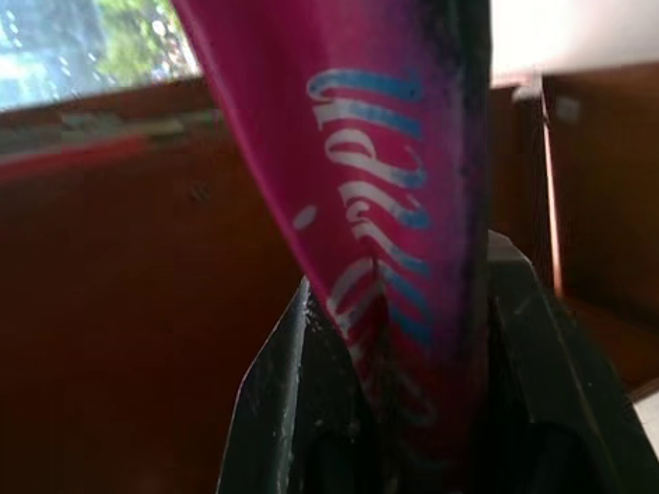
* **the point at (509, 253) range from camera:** 8 cm
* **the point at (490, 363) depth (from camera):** 7 cm
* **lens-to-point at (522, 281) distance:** 7 cm
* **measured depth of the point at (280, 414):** 6 cm
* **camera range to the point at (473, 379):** 6 cm
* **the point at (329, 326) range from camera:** 7 cm
